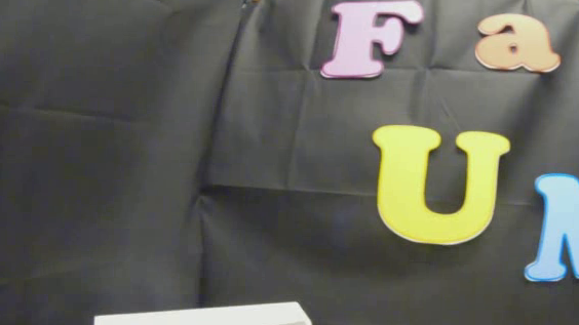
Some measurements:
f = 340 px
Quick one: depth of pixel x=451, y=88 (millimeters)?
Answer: 807 mm
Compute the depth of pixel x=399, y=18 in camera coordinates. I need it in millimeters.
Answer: 920 mm
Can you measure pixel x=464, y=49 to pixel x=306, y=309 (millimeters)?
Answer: 973 mm
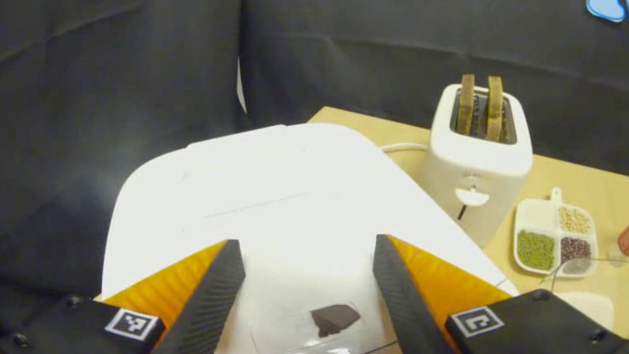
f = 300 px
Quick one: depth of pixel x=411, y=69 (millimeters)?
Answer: 642 mm
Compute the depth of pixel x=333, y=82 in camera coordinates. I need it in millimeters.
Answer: 757 mm
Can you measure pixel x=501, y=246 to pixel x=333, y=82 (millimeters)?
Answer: 613 mm
